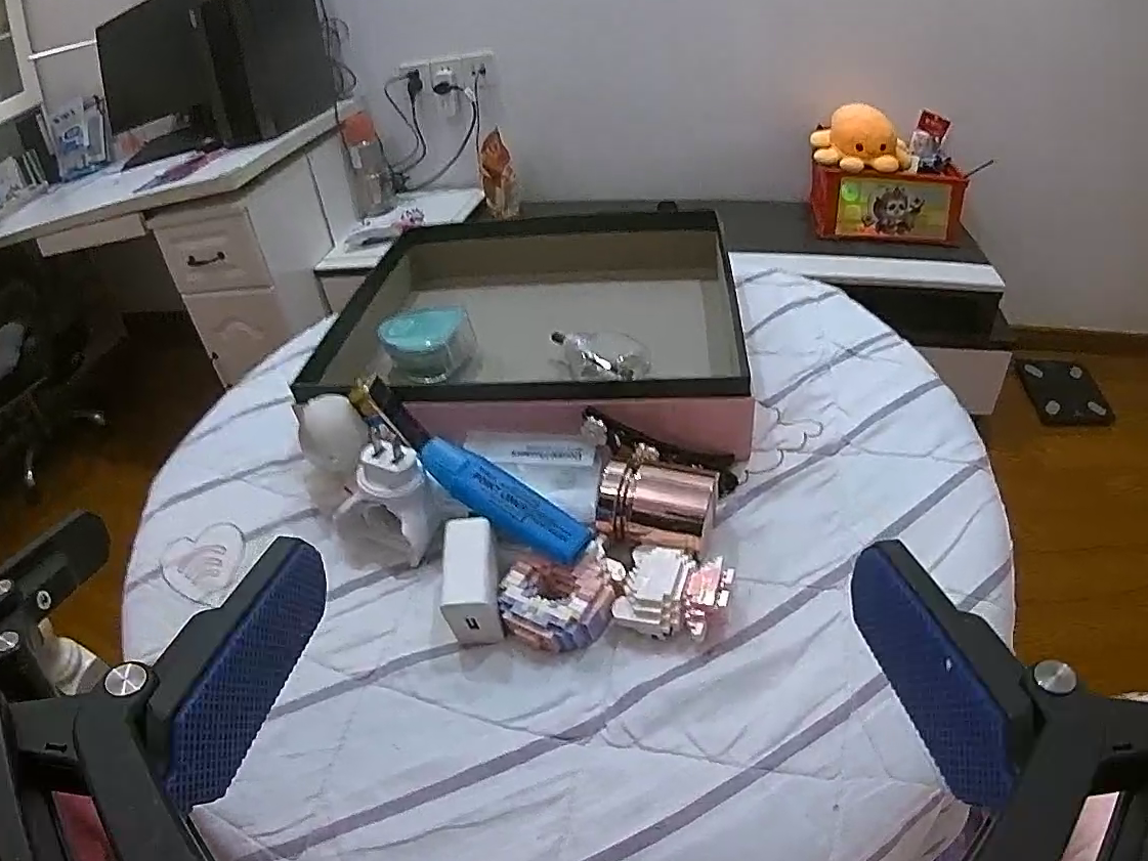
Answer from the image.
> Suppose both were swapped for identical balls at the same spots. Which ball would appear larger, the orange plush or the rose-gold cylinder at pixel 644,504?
the rose-gold cylinder
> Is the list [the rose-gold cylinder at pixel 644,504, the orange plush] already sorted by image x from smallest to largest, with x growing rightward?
yes
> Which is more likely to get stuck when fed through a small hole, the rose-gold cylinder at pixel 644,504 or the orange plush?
the orange plush
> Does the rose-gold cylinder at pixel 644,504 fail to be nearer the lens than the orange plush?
no
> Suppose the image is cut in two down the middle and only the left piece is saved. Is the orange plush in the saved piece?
no
